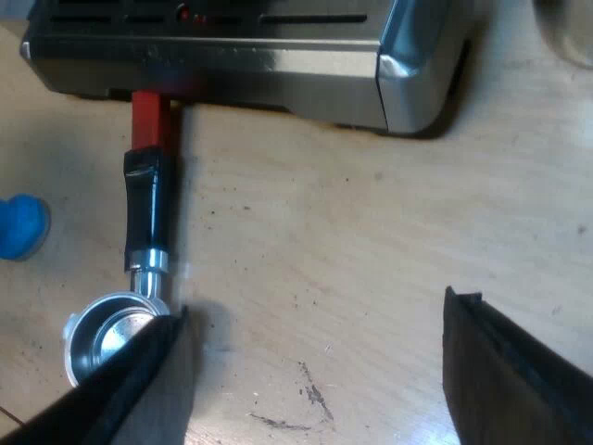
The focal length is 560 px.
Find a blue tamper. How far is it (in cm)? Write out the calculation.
Location: (20, 225)
Opposite edges: (25, 194), (25, 258)
Size in pixels = 258 - 194 = 64 px
True size: about 4.8 cm
Depth = focal length * true size / size in pixels = 560 * 4.8 / 64 = 42.0 cm
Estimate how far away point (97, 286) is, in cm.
37.7
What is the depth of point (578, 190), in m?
0.26
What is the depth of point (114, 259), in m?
0.38
